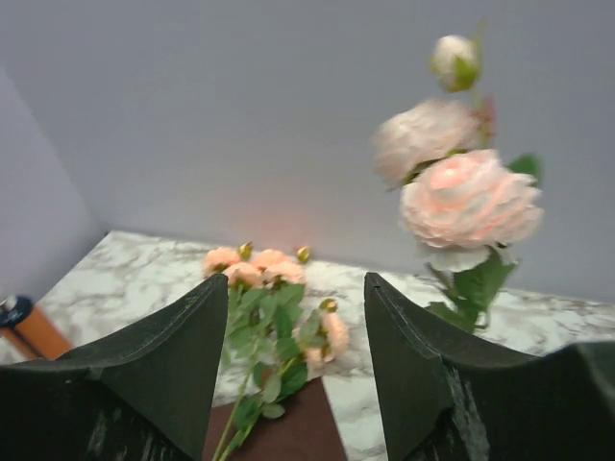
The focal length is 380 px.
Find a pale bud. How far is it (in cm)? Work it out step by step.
Pixel: (455, 66)
Edge pixels: (450, 36), (460, 90)
Size in pixels = sqrt((460 - 450)^2 + (90 - 36)^2) = 55 px
Actual size ≈ 2.9 cm
Distance from the camera = focal length * actual size / size in pixels = 380 * 2.9 / 55 = 20.0 cm
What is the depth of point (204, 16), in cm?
50.7
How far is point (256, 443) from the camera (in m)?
0.489
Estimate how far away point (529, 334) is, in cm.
57.7
